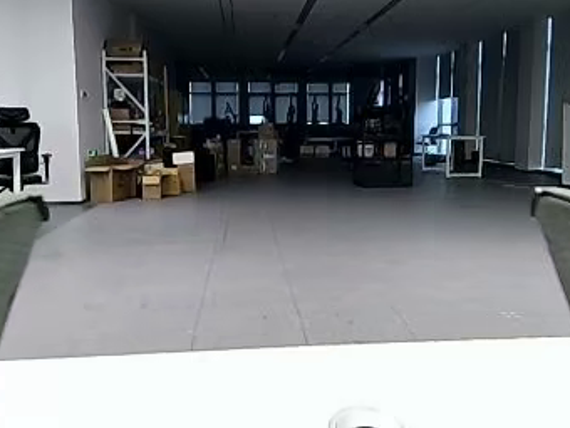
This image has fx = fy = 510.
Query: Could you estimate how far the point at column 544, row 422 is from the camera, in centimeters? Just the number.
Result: 41.8
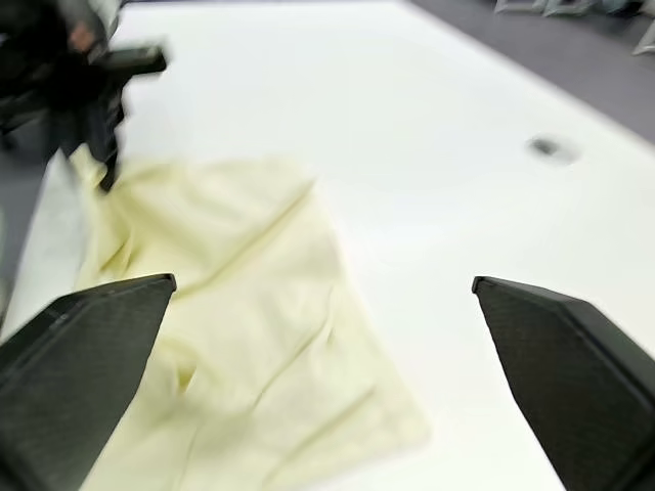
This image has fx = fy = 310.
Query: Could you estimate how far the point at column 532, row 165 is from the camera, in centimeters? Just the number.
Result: 35.6
